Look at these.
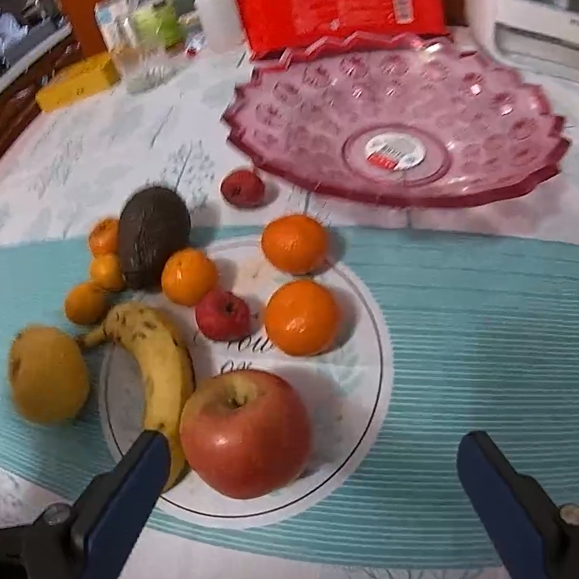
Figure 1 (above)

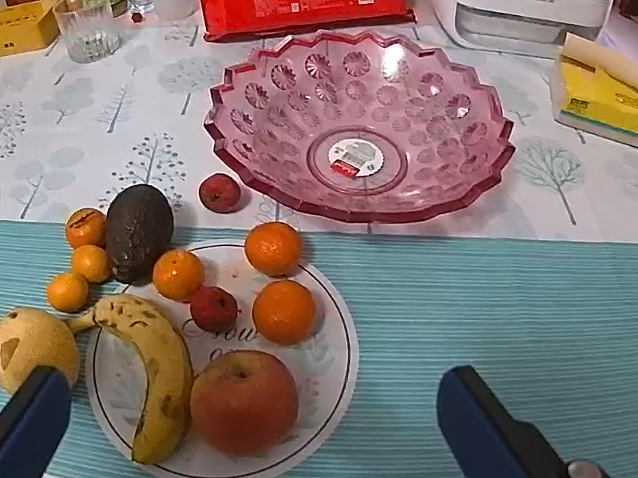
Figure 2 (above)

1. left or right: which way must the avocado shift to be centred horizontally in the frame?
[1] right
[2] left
1
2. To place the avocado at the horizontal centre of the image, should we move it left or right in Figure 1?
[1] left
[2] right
2
